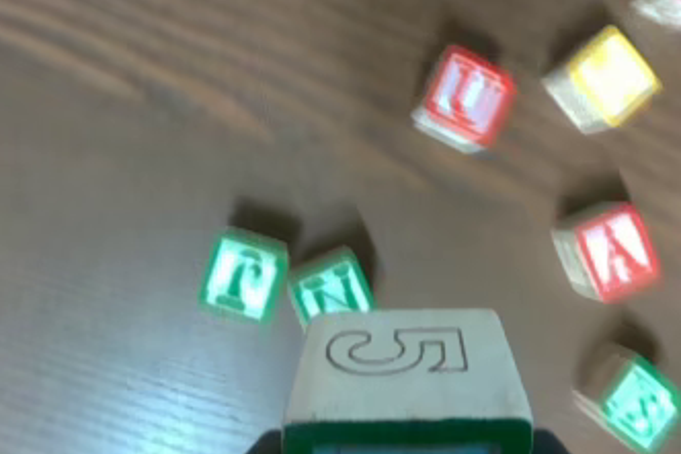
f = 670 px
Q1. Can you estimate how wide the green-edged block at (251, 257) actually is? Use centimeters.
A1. 3 centimeters

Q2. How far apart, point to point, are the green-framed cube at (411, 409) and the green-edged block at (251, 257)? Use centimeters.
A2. 20 centimeters

